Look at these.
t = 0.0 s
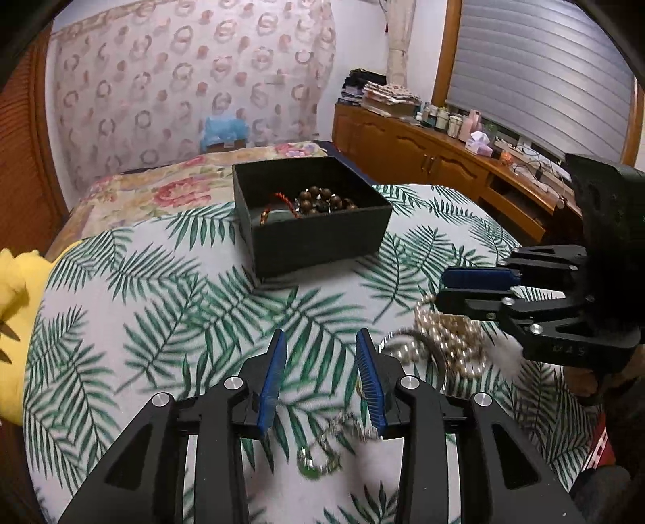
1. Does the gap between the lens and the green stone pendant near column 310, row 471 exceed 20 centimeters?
No.
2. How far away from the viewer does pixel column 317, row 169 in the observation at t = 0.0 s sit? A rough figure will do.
Approximately 28 centimeters.
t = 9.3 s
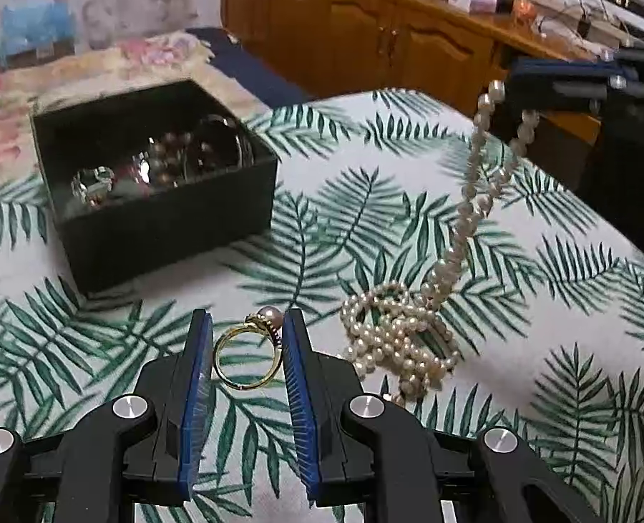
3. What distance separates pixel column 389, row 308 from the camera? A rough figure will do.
Around 25 centimeters.
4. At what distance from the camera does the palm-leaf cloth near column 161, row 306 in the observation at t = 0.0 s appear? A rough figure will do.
Roughly 17 centimeters from the viewpoint.
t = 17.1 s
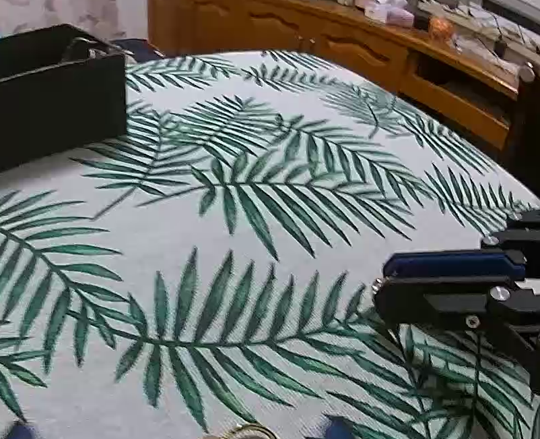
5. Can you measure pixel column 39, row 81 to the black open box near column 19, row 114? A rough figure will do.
Close to 2 centimeters.
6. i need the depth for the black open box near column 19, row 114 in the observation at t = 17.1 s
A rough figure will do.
Close to 19 centimeters.
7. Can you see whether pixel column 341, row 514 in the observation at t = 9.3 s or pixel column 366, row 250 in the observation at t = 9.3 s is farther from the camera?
That's pixel column 366, row 250 in the observation at t = 9.3 s.
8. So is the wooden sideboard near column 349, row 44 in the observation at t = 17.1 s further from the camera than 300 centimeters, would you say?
No.
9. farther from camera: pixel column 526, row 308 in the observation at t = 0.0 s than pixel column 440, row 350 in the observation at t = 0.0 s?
No.
